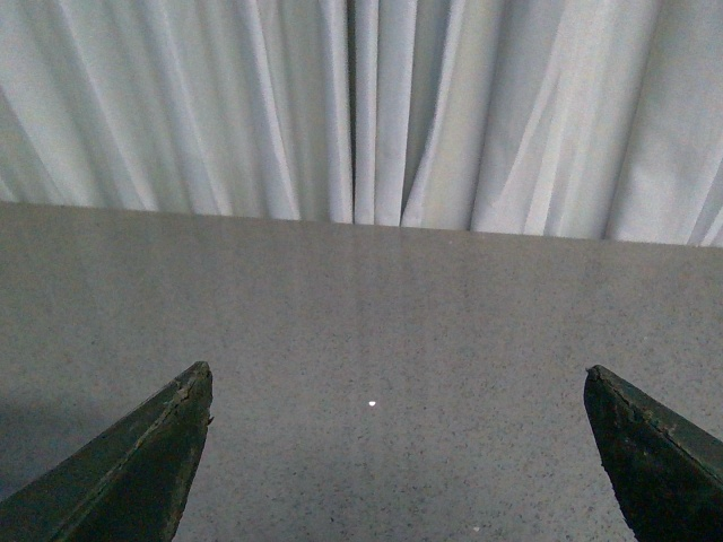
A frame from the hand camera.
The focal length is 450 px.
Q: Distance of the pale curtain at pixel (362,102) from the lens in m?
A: ~0.575 meters
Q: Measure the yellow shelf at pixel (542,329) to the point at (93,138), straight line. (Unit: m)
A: The camera can't see the yellow shelf from here.
